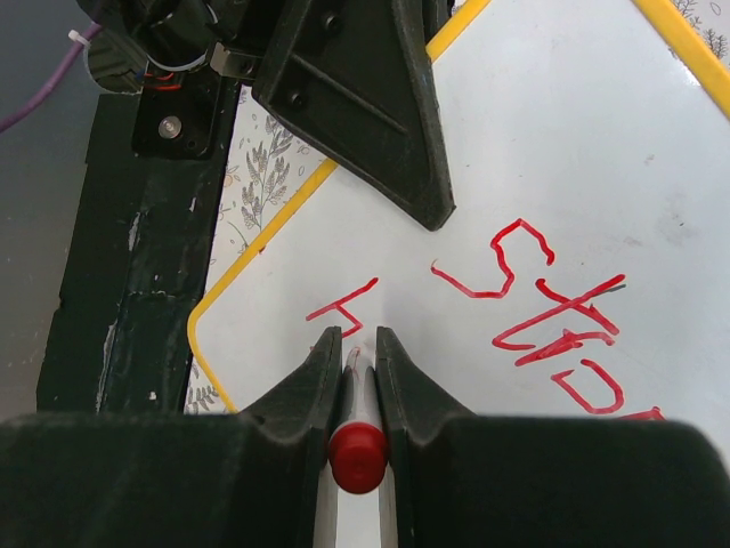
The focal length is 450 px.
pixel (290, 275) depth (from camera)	0.217 meters
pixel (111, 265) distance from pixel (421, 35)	0.310 meters
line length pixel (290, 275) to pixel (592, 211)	0.133 meters
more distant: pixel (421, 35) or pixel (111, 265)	pixel (111, 265)
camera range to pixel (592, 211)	0.142 meters
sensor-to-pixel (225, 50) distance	0.154 meters
